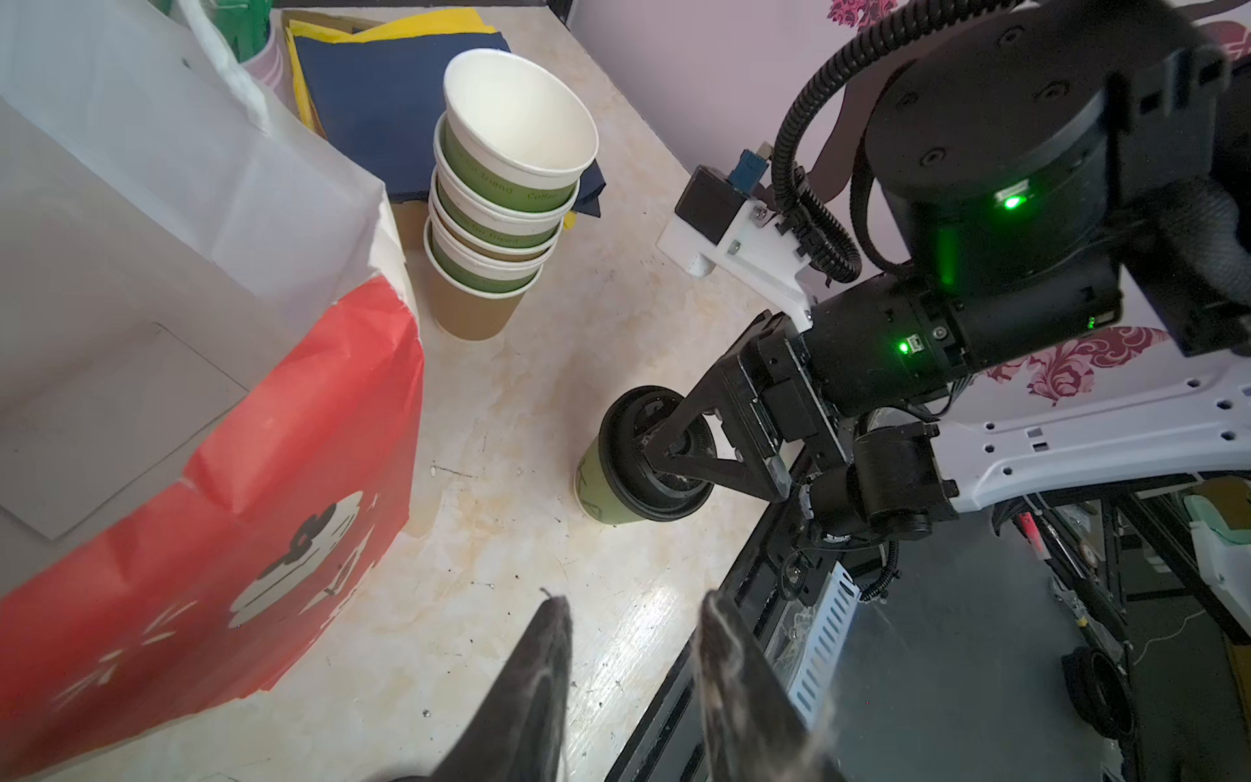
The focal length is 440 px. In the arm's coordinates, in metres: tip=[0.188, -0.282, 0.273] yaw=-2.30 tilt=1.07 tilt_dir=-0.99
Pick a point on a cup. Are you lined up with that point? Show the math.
Cup: pixel (523, 137)
Going straight down, the gripper lands at: (466, 649)
Gap right in the image: about -0.036 m, after correcting for the viewing angle (in raw pixels, the point is right of the landing spot)
Gap up in the image: about 0.258 m
Image right, in the arm's axes = (cos(yaw), sin(yaw)) = (cos(-2.30), sin(-2.30)) = (-0.666, -0.746)
Image up, in the arm's axes = (-sin(yaw), cos(yaw)) = (0.746, -0.666)
Move = gap right * image right + gap up * image up = -0.036 * (-0.666, -0.746) + 0.258 * (0.746, -0.666) = (0.216, -0.145) m
New position = tip + move = (0.188, -0.282) + (0.216, -0.145) = (0.404, -0.427) m
Distance to move = sqrt(0.216^2 + (-0.145)^2) = 0.260 m
Lined up (within 0.02 m)? 0.260 >= 0.02, so no
